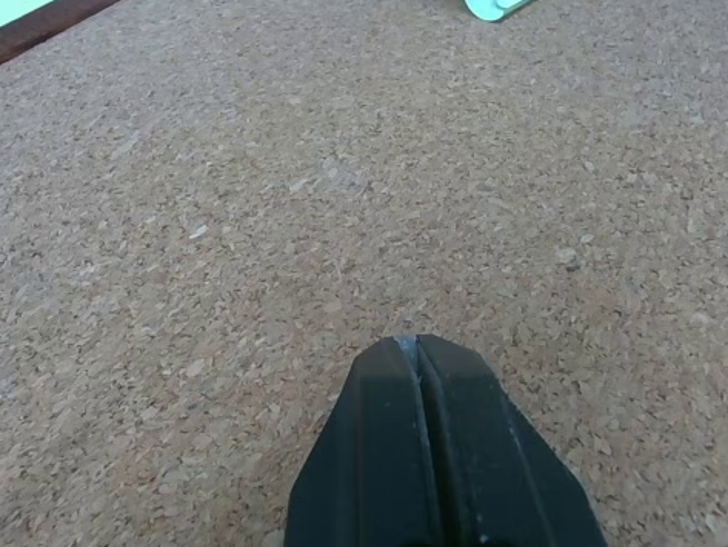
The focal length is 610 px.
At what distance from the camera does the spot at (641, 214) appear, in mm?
129 mm or so.
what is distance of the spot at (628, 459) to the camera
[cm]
Its depth is about 9.2 cm.
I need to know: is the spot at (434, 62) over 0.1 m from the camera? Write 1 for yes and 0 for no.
1
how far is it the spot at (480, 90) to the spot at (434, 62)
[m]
Around 0.019 m, point to point.
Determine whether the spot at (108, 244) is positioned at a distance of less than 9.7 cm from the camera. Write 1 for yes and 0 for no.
0
